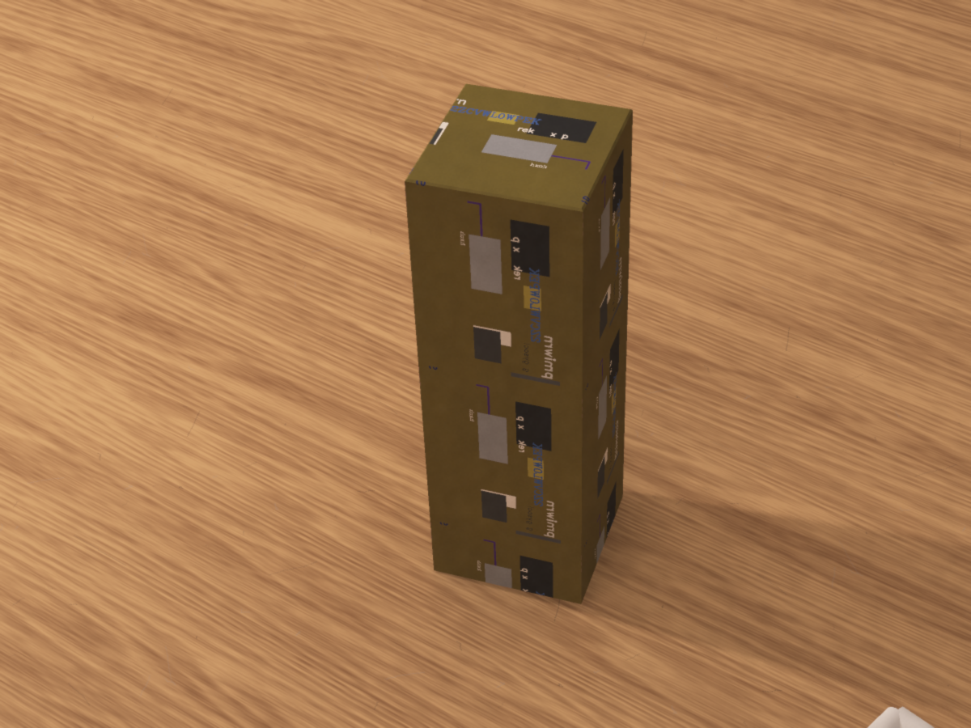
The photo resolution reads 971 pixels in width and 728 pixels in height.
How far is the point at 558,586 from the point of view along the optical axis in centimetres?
76.1

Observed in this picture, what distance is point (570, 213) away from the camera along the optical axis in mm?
629

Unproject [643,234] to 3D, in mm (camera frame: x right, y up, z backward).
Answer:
(85, 70, -960)

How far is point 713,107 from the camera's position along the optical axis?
1.051 metres

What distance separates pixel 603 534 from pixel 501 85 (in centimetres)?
38.4

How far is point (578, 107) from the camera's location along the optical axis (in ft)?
2.216

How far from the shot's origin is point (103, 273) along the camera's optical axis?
37.40 inches

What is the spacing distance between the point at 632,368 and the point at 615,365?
144 millimetres

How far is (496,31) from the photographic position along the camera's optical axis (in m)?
1.124

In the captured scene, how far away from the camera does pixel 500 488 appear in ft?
2.406

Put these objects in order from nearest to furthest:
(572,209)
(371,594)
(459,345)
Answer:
(572,209)
(459,345)
(371,594)

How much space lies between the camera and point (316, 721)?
722 millimetres

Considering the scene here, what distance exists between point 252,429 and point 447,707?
0.194 metres

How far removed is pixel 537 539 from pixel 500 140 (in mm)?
179

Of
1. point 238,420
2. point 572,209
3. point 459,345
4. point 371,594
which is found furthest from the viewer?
point 238,420

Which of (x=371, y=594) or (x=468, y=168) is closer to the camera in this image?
(x=468, y=168)

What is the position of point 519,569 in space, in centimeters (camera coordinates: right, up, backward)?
(1.4, -8.8, -76.2)

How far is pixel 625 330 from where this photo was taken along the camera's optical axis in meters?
0.742

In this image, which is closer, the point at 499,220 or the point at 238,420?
the point at 499,220

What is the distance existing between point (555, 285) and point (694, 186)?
35.8 centimetres

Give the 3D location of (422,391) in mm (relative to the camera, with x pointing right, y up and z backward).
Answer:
(-25, -11, -711)

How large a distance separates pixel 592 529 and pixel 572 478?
0.160 ft
